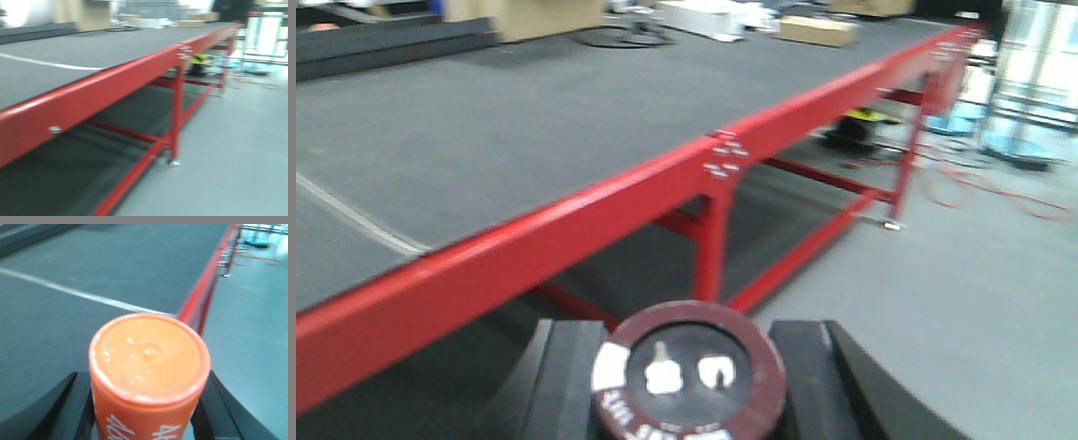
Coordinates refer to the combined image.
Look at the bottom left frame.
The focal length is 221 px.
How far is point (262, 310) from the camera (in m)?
2.117
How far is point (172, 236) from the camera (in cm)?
113.1
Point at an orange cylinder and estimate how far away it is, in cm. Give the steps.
Location: (150, 359)
Edges: (90, 376), (207, 376)
Size in the image = 207 − 90 = 117 px
True size ≈ 4.5 cm
Distance = focal length × true size / size in the image = 221 × 4.5 / 117 = 8.5 cm
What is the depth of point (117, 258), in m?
1.029
